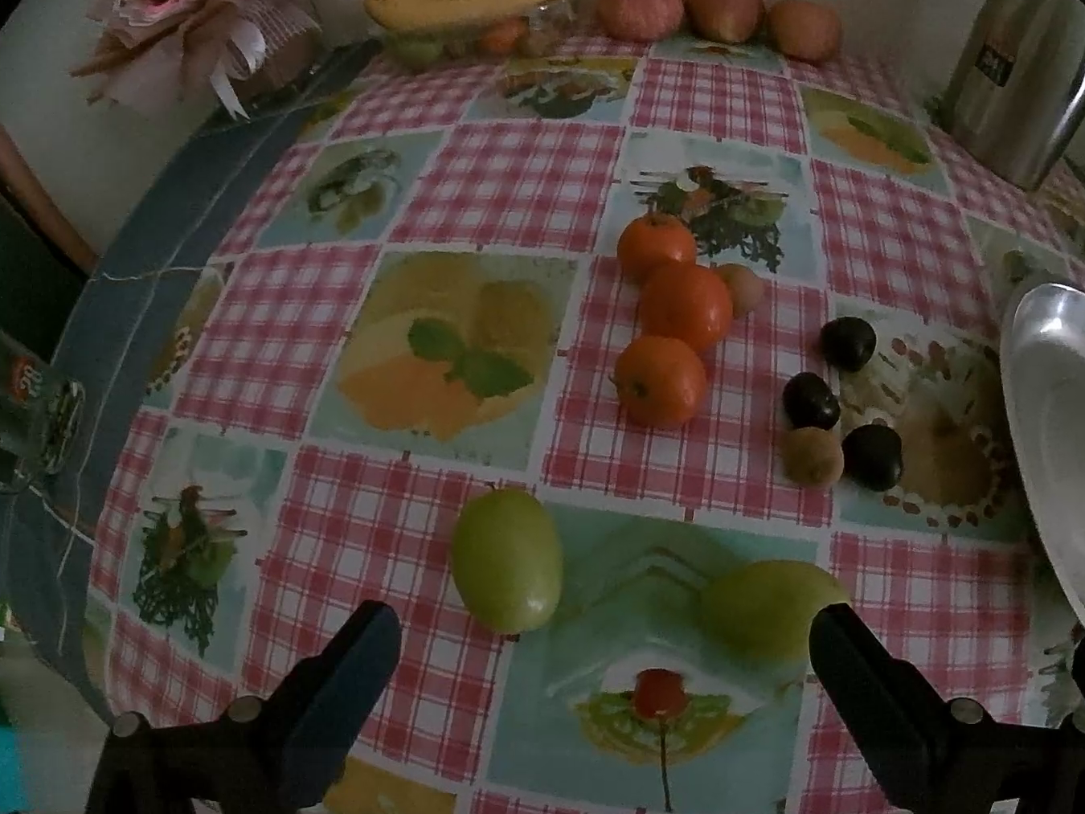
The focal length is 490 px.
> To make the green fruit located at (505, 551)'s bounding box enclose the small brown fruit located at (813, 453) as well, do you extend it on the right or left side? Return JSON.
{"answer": "right"}
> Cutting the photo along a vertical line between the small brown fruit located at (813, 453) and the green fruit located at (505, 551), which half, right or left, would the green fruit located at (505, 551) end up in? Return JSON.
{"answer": "left"}
